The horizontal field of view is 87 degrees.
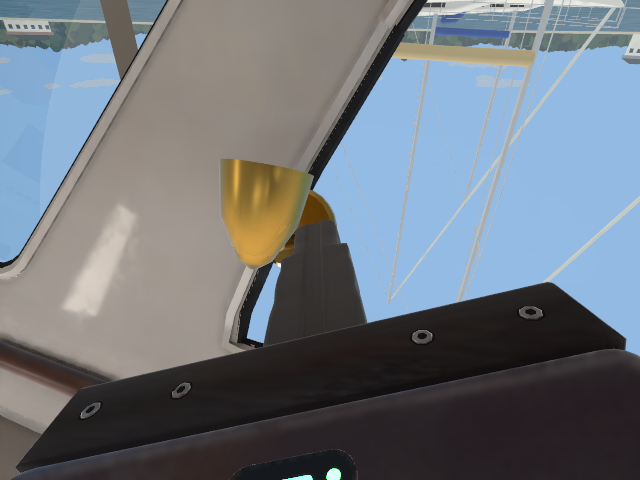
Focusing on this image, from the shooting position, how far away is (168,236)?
0.395m

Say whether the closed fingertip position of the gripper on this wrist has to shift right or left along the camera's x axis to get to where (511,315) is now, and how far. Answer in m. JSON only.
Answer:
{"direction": "right", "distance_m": 0.037}

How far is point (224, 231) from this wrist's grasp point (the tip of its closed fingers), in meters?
0.216

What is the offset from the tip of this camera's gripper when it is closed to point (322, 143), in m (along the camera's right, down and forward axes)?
(0.002, -0.097, 0.152)

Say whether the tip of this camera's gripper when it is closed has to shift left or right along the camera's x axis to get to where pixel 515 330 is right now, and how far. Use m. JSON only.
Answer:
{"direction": "right", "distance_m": 0.035}

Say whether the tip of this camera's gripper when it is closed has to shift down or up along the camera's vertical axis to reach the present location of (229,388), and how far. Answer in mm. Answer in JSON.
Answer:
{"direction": "down", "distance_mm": 28}

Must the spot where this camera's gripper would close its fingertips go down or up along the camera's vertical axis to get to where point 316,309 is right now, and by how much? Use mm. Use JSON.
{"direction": "down", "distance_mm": 20}

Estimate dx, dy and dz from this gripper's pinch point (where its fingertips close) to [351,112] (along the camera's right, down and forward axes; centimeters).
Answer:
(3.1, -12.5, 14.4)

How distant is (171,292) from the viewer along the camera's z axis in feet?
1.304

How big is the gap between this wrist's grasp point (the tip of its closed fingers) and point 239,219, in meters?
0.075

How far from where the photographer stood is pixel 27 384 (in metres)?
0.473

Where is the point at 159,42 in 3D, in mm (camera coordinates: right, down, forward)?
(-182, -224, 385)

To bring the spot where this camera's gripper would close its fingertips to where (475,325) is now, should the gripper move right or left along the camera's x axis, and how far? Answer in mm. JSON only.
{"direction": "right", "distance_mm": 30}

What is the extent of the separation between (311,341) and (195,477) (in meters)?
0.032

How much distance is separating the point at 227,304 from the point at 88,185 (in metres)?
0.239

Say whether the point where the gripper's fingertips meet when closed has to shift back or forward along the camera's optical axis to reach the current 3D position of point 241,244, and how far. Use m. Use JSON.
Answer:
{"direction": "forward", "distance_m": 0.060}

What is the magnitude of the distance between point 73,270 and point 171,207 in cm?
17.2

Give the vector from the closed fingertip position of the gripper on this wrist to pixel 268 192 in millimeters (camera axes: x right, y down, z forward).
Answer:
(-35, -33, 43)

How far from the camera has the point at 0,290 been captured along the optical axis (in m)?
0.479

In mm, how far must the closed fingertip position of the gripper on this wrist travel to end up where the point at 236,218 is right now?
78
